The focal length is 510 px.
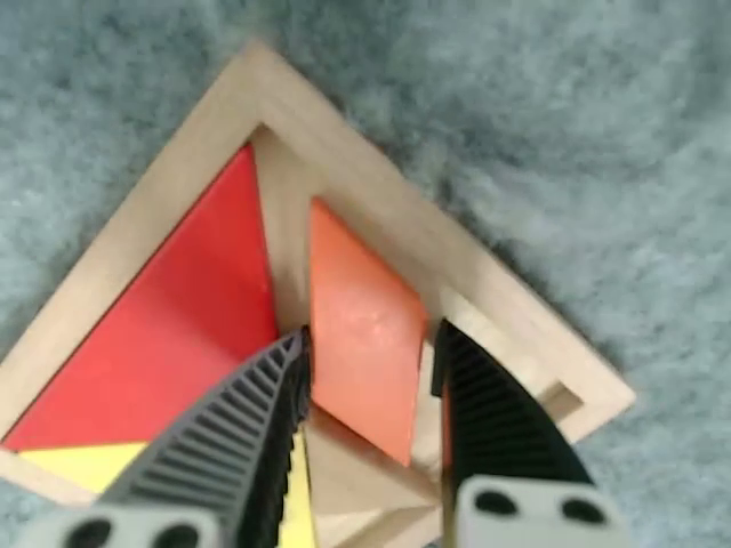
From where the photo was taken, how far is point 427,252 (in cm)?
10.3

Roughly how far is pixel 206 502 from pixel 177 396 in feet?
0.15

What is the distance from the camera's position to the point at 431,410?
0.13 m

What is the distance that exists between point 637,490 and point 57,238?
172mm

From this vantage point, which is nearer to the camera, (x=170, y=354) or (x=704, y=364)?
(x=170, y=354)

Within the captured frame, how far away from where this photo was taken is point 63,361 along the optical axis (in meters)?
0.11

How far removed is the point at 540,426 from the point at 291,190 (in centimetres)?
6.3

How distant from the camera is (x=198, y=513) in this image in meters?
0.07

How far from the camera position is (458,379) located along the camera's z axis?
0.10 m

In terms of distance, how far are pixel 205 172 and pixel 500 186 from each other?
58mm

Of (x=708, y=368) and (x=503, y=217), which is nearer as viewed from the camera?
(x=503, y=217)

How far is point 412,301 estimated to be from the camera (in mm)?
111

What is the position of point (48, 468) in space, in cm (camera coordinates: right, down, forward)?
(-7.8, 4.8, 12.7)

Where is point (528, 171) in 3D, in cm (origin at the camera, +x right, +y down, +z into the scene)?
(3.3, -2.1, 10.3)

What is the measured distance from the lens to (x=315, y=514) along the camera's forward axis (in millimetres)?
141

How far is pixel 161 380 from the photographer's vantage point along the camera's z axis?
11.6 centimetres

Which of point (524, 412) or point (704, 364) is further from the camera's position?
point (704, 364)

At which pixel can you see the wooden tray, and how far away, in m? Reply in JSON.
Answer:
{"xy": [366, 182], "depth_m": 0.095}
